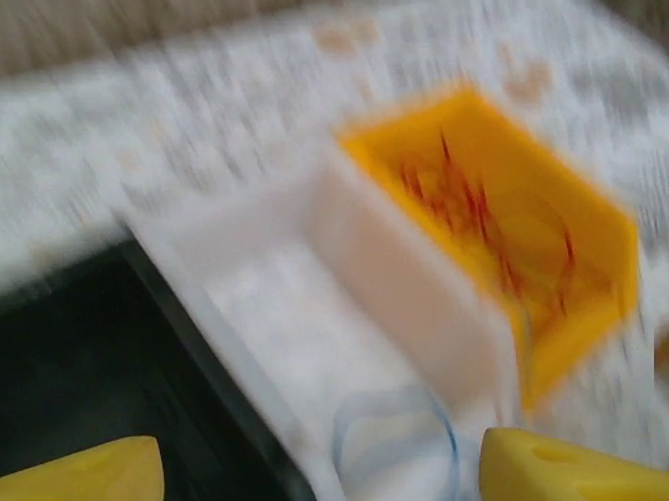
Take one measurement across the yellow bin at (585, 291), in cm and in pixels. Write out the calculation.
Actual span ≈ 17.7 cm
Edges: (430, 101), (599, 342)
Span in the image = √((599 - 430)² + (342 - 101)²) = 294 px
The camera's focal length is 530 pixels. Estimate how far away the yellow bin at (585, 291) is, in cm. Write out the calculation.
Depth = focal length × actual span / span in the image = 530 × 17.7 / 294 = 31.9 cm
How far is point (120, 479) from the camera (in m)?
0.077
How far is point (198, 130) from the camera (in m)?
0.394
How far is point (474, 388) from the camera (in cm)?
28.1
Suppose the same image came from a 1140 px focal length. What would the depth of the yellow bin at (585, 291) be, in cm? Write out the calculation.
Depth = focal length × actual span / span in the image = 1140 × 17.7 / 294 = 68.6 cm
